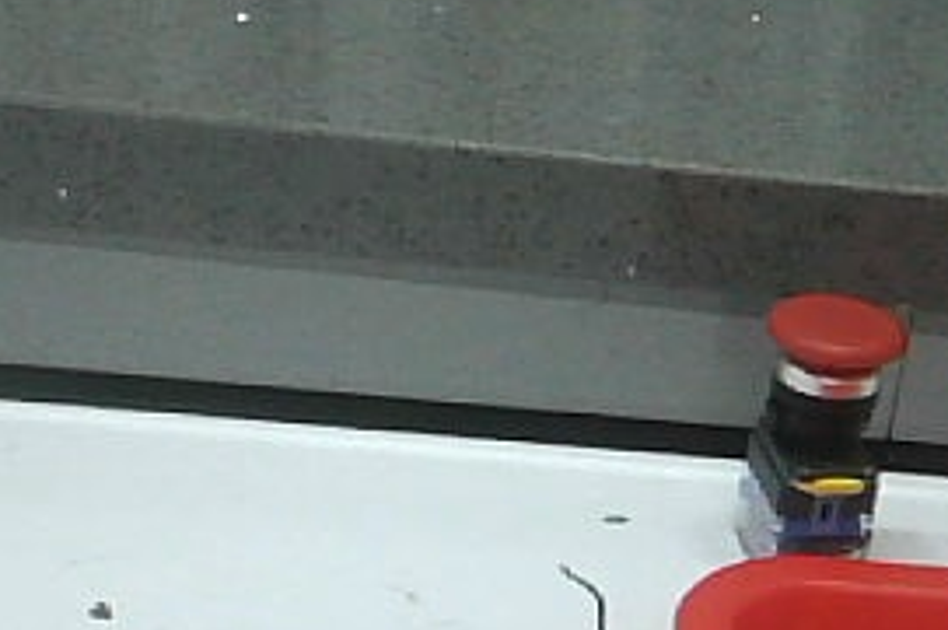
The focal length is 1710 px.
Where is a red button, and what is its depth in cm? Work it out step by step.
Location: (830, 330)
Endpoints: (771, 334), (907, 334)
Apparent size = 907 - 771 = 136 px
Real size ~ 3.7 cm
Distance = focal length * real size / apparent size = 1710 * 3.7 / 136 = 46.5 cm
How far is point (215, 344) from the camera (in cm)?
53.8
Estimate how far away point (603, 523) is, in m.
0.506
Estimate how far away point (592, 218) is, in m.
0.514
